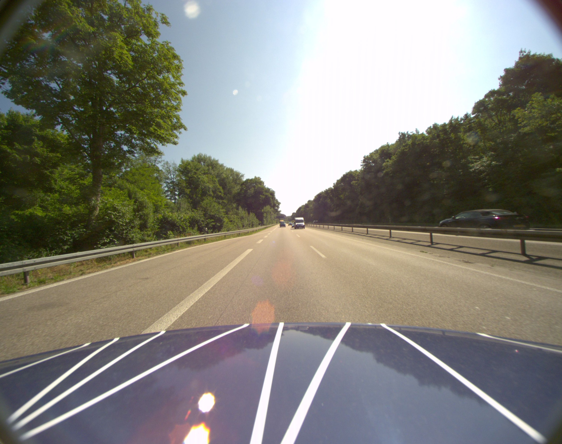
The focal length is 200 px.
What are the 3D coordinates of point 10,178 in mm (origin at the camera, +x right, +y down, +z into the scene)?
(-19744, -3302, 14354)

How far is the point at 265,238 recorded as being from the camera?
67.3 ft

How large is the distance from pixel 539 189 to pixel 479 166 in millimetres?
6453

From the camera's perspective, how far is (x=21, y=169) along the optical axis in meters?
15.6

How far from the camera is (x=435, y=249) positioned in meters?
9.63

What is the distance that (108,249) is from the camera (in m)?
9.41

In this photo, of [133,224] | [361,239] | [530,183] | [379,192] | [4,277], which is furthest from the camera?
[379,192]

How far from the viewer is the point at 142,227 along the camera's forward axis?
12317 mm

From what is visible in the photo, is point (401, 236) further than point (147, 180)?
No

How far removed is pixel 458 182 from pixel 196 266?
32938 millimetres

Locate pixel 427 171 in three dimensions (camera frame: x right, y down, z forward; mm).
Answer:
(26898, -9724, 36447)

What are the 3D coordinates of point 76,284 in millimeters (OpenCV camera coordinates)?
(-6277, 1845, 6020)

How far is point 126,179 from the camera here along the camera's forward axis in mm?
32566

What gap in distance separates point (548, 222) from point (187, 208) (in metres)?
50.4

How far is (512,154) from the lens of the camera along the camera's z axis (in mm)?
21298

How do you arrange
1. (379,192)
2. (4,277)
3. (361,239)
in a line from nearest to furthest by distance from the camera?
(4,277)
(361,239)
(379,192)

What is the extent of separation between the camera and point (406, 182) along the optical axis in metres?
35.4

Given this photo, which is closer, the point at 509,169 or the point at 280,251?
the point at 280,251

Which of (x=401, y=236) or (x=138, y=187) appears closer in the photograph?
(x=401, y=236)

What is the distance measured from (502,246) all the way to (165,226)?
19.6 metres

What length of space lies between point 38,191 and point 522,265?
32.0 m

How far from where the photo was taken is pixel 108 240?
9702 millimetres

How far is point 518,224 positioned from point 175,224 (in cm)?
2201
